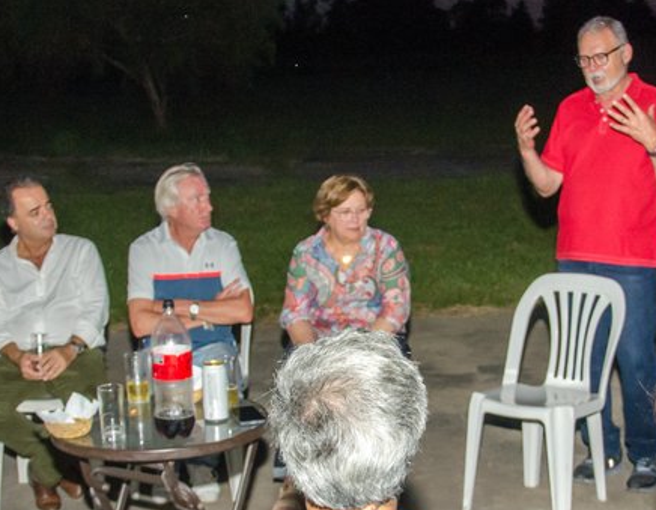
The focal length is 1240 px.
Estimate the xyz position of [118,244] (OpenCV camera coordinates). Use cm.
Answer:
(-192, -9, 1139)

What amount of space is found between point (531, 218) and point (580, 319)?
7676 millimetres

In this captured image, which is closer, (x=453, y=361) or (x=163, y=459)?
(x=163, y=459)

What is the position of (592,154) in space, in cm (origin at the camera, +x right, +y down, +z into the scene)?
(105, -40, 498)

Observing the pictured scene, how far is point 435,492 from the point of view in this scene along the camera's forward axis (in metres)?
4.99

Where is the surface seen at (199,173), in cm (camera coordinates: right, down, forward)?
(-53, -33, 512)

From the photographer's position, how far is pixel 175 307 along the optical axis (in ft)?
16.4

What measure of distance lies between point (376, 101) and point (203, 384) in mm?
26601

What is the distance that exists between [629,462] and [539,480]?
1.41ft

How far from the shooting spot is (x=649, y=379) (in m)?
5.00

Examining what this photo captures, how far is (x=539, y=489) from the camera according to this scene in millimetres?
4992

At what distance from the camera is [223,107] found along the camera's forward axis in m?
28.0

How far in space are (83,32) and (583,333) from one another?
23.9 m

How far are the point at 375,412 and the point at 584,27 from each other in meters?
3.34

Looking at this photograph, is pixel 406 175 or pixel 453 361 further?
pixel 406 175

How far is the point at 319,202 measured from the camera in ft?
16.2

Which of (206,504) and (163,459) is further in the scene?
(206,504)

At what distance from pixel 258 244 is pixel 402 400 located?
364 inches

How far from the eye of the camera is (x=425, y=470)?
17.2ft

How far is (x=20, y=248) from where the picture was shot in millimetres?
5030

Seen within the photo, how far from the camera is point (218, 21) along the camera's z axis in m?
27.5

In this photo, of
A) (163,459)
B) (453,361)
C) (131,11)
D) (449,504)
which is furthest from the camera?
(131,11)

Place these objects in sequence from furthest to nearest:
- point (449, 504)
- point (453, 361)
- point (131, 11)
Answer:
point (131, 11) → point (453, 361) → point (449, 504)
